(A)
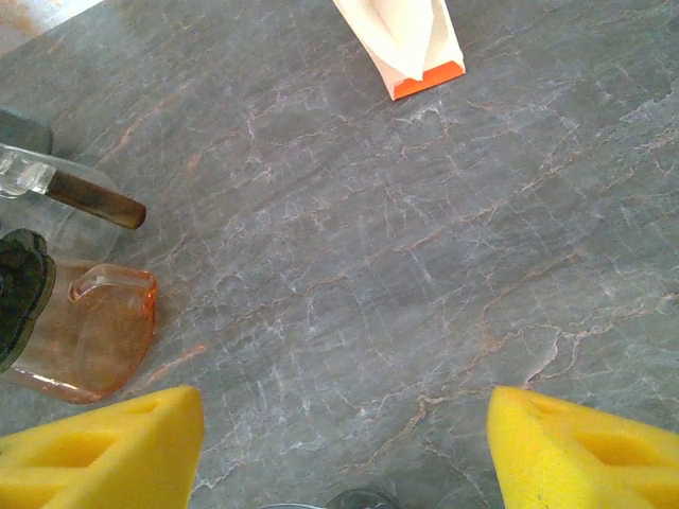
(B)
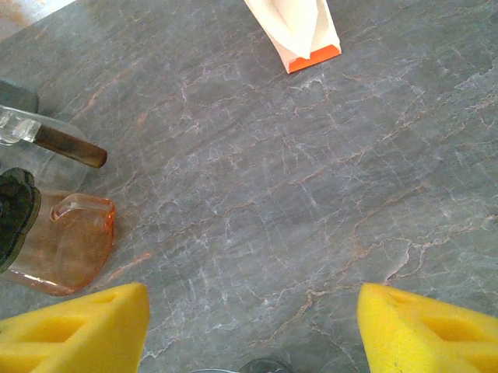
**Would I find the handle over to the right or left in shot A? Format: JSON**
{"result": "left"}

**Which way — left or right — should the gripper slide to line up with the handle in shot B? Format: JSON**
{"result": "left"}

